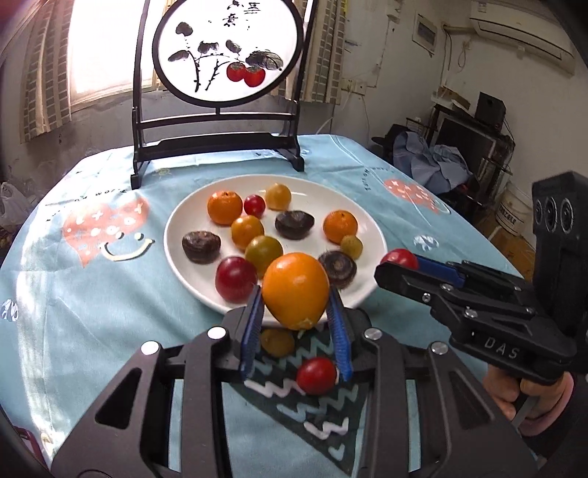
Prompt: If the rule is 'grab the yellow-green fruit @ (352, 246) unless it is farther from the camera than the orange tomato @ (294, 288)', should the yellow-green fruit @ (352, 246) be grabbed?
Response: No

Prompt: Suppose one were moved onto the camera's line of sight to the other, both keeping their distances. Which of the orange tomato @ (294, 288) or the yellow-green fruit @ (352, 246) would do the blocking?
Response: The orange tomato

